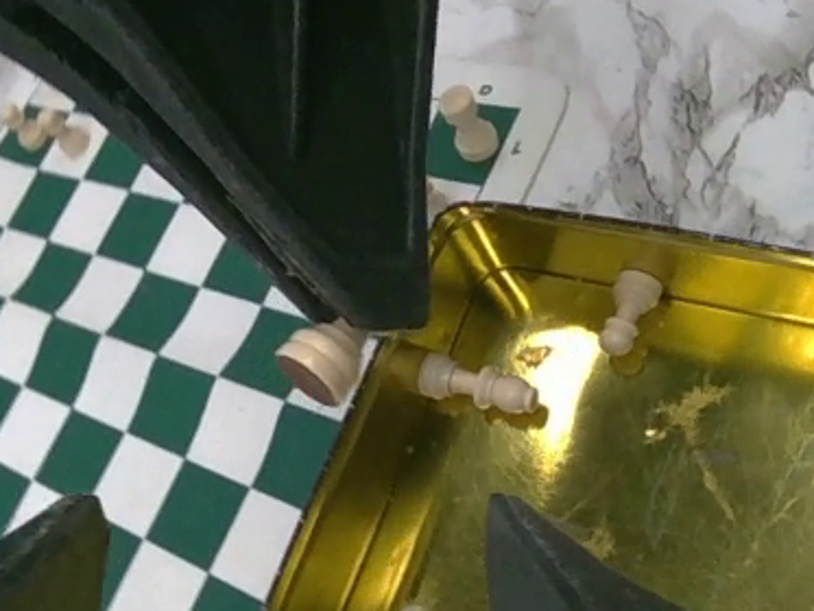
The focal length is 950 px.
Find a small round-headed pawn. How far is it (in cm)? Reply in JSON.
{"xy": [633, 289], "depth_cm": 31.4}
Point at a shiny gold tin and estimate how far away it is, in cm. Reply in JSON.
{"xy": [756, 454], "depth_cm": 29.2}
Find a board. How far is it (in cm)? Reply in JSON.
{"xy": [68, 372], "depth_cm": 44.4}
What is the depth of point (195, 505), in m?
0.385
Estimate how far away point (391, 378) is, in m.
0.321
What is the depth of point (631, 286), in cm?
31.5
